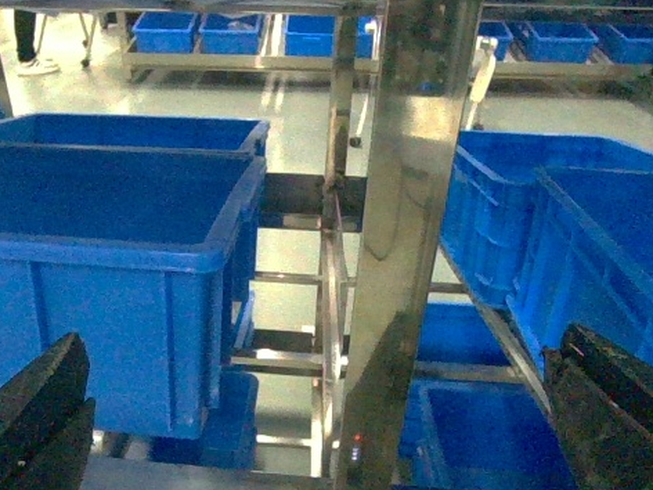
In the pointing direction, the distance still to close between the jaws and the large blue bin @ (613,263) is 0.267 m.
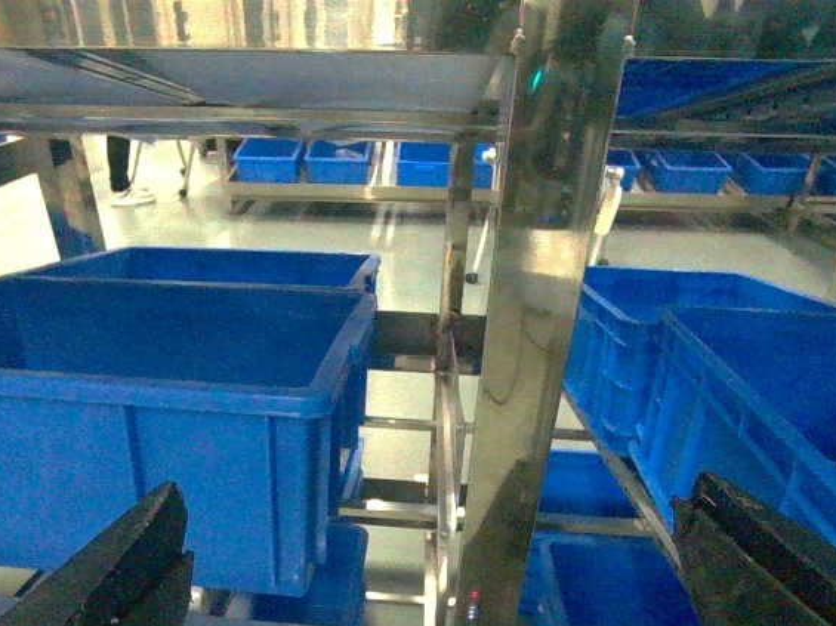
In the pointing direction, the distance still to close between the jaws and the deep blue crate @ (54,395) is 0.260 m.
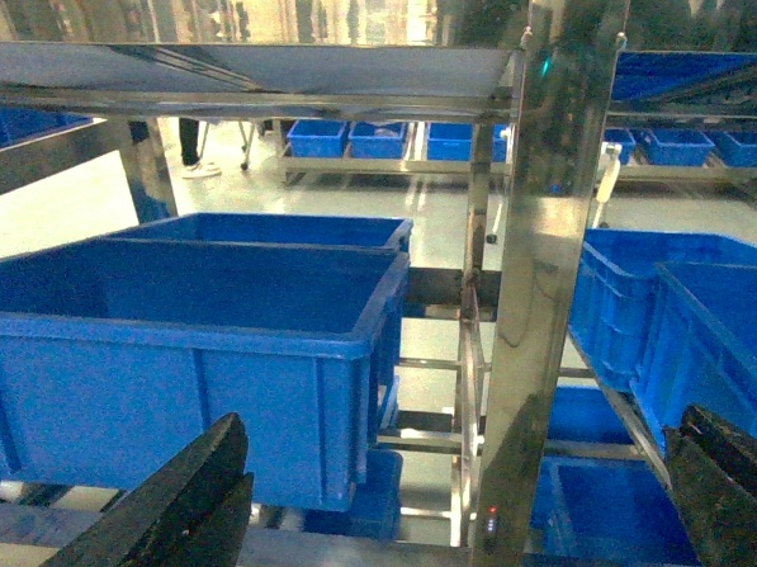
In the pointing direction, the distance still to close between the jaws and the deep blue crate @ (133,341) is 0.259 m.
